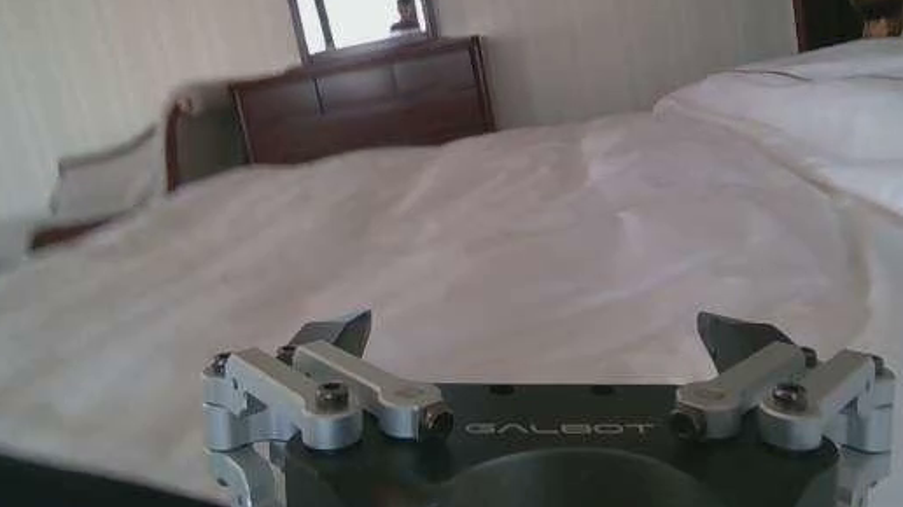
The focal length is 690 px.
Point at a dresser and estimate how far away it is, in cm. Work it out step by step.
Position in the image: (419, 91)
Edges: (240, 123), (485, 82)
Size in pixels = √((485 - 240)² + (123 - 82)²) = 248 px
True size ≈ 113.4 cm
Distance = focal length · true size / size in pixels = 690 · 113.4 / 248 = 315.5 cm
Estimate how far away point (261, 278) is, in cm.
70.8
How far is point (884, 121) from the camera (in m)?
0.721
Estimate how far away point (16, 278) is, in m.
0.883
